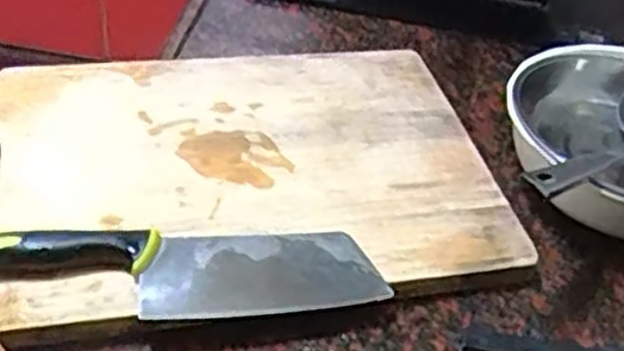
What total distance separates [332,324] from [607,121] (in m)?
0.332

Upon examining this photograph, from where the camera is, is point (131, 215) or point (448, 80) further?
point (448, 80)

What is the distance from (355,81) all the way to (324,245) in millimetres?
219

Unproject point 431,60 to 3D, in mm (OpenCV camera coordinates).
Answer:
(124, -119, 828)

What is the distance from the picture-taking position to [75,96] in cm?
69.3

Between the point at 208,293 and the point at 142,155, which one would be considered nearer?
the point at 208,293

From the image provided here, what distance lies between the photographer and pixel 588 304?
1.949 feet

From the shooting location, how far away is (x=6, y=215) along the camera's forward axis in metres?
0.594

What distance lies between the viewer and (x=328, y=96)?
0.727 m

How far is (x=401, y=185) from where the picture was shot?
2.118ft

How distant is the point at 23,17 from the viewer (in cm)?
192.5

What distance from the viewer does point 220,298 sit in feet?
1.756

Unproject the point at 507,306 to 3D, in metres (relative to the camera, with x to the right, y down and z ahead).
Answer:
(0.145, 0.097, 0.595)

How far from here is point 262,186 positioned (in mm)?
633

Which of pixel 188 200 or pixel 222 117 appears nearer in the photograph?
pixel 188 200

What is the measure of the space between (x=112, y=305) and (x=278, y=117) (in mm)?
241

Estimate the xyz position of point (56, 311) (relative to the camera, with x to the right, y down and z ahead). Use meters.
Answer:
(-0.164, 0.087, 0.524)

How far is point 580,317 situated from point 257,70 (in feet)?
1.176

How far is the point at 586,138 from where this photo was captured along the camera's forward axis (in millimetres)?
737

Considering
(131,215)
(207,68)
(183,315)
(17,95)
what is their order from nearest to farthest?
1. (183,315)
2. (131,215)
3. (17,95)
4. (207,68)

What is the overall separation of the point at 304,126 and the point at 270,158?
2.14 inches

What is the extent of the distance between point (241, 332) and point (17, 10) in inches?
62.63

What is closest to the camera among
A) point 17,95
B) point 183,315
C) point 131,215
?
point 183,315
